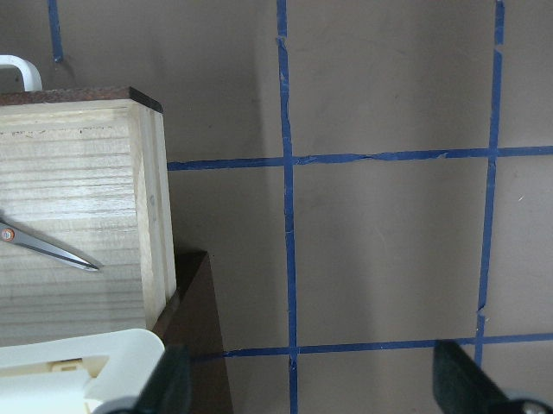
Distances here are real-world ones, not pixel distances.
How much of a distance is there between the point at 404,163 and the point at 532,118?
0.15 m

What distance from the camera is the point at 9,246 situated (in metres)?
0.35

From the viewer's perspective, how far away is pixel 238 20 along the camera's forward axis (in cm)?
43.1

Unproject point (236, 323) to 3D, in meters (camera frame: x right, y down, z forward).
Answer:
(-0.052, 0.145, 0.500)

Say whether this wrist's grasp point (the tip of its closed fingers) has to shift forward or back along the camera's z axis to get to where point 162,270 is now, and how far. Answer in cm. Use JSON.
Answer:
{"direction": "forward", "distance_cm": 16.3}

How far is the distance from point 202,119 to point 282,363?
1.043 ft

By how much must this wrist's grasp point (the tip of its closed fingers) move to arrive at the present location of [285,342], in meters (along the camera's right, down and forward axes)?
(-0.003, 0.114, 0.347)

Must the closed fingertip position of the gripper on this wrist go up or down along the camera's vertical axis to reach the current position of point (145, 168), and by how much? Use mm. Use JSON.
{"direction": "up", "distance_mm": 86}

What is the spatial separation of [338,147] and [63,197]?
0.28 metres

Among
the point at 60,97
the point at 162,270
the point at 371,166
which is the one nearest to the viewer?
the point at 60,97

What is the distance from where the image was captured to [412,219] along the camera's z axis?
47.9cm

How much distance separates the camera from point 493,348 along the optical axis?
0.52 meters

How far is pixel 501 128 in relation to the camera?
1.510 feet

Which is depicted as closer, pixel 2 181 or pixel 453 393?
pixel 453 393

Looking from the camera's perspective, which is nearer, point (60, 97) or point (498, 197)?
point (60, 97)

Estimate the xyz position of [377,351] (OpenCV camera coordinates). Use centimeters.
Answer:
(12.6, 18.5, 51.2)

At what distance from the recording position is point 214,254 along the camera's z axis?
1.583 ft

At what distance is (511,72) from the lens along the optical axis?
0.45 meters

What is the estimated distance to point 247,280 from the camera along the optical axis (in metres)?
0.49

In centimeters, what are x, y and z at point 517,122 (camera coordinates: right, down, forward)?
(27.4, -9.8, 45.9)

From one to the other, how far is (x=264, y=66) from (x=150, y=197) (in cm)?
21.6

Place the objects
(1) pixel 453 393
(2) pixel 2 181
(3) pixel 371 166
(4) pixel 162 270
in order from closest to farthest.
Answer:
(1) pixel 453 393
(4) pixel 162 270
(2) pixel 2 181
(3) pixel 371 166

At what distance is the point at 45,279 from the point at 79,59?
0.24 meters

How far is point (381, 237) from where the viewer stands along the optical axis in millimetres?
483

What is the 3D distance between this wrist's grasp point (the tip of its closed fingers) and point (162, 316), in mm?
189

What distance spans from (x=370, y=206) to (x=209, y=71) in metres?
0.24

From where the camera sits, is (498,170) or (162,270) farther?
(498,170)
